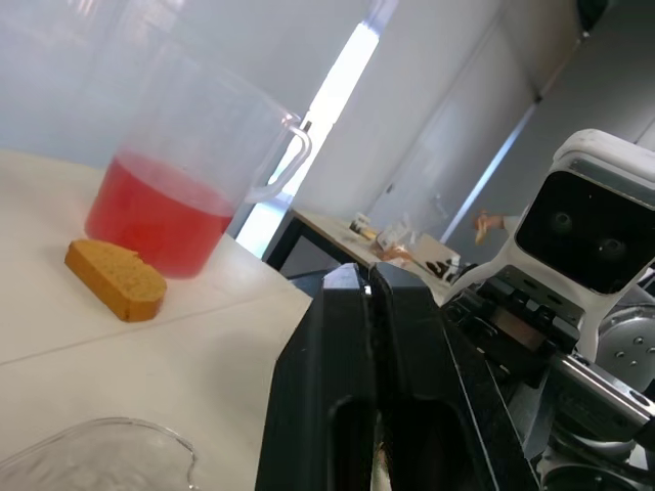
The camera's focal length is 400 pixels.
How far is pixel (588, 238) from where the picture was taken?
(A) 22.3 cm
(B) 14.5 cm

(B) 14.5 cm

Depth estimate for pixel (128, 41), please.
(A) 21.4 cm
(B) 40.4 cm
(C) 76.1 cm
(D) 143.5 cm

(C) 76.1 cm

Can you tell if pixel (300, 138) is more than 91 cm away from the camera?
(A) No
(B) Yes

(A) No

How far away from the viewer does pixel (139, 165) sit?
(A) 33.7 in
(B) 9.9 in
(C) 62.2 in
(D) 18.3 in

(D) 18.3 in

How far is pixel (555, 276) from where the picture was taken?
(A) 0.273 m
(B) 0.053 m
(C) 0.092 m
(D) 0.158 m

(D) 0.158 m

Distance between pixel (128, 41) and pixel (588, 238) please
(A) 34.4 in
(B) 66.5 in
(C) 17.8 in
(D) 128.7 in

(A) 34.4 in

